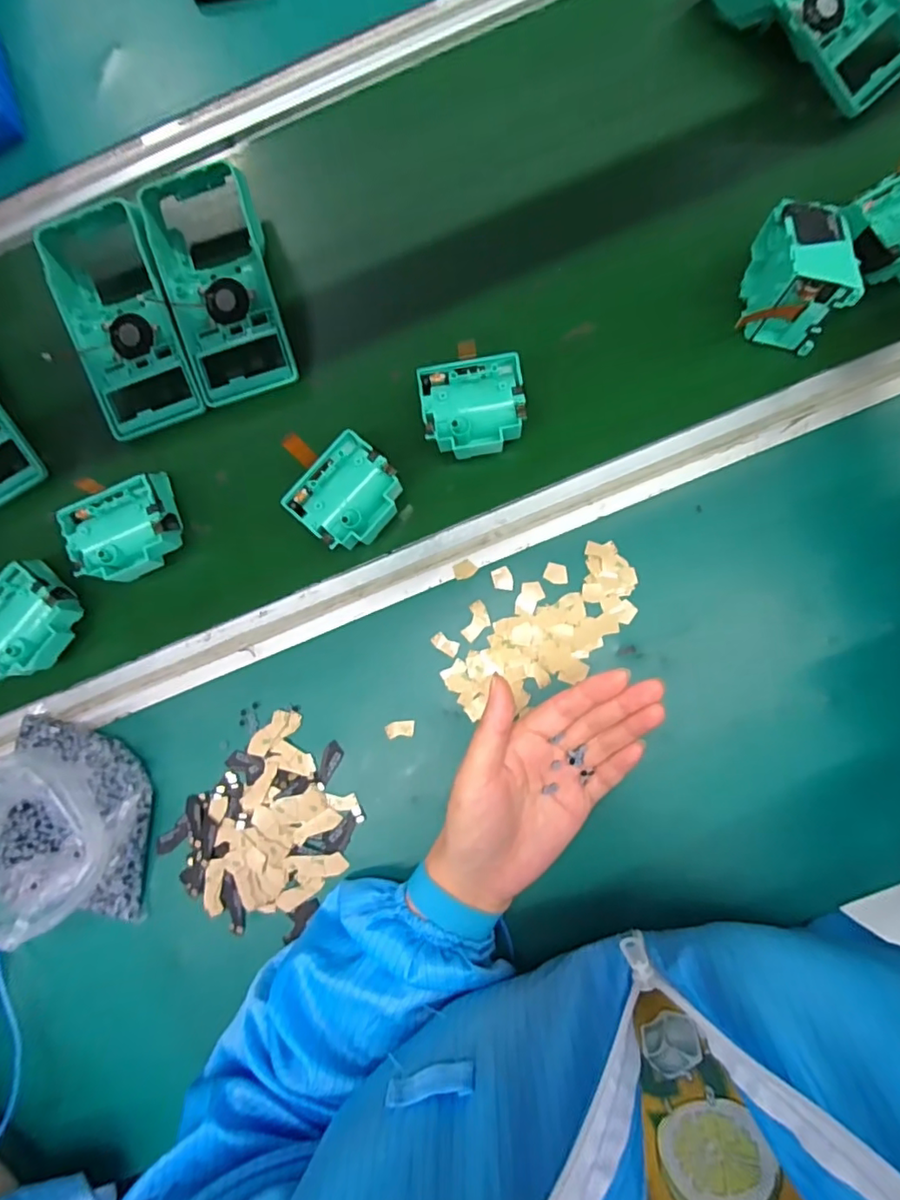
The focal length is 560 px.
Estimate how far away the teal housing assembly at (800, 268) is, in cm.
38.8
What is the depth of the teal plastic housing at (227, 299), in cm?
45.3
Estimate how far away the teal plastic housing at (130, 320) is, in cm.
46.3
